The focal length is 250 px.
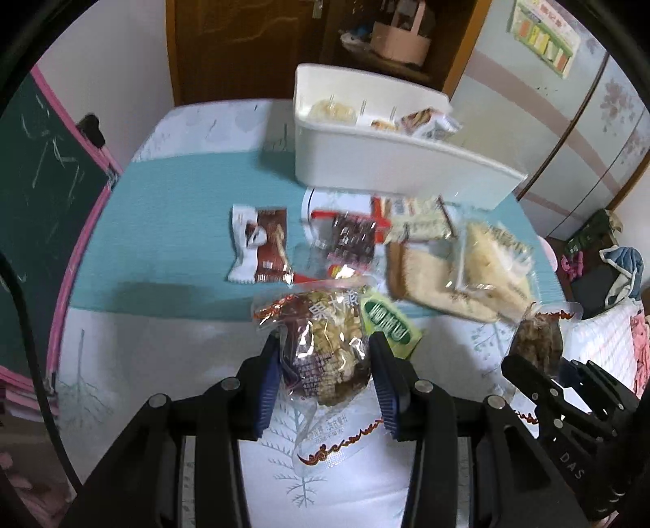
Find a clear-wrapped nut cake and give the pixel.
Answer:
[325, 349]

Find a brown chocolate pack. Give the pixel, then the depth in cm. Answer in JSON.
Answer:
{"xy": [262, 244], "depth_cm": 20.2}

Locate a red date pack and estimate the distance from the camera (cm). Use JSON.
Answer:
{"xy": [352, 240], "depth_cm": 21.4}

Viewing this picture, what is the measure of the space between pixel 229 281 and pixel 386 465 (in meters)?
0.195

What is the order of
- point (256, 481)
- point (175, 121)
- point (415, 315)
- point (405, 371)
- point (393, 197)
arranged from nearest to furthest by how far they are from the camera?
point (405, 371) < point (256, 481) < point (415, 315) < point (393, 197) < point (175, 121)

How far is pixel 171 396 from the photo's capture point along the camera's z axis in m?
0.147

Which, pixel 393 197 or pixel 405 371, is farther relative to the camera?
pixel 393 197

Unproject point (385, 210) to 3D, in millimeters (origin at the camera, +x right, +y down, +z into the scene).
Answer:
(67, -70, 257)

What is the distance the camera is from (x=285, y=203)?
0.821 ft

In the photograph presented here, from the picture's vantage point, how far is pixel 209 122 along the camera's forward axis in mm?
322

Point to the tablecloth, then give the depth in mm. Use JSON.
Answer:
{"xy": [163, 228], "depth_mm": 215}

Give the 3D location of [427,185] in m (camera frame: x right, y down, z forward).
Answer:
(0.122, -0.106, 0.260)

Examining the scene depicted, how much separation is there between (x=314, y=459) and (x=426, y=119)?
451mm

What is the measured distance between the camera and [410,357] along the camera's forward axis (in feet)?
0.621

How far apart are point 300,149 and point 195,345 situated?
0.653 ft

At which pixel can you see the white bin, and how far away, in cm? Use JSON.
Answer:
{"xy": [390, 163], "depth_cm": 23.0}

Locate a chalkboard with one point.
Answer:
[37,195]

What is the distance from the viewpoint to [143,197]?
0.758 ft

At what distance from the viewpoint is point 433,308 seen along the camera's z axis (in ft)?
0.703

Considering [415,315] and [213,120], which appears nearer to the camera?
[415,315]

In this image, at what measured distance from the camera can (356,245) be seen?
0.702 ft

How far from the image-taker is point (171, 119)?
324mm

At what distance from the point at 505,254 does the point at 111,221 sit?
446mm
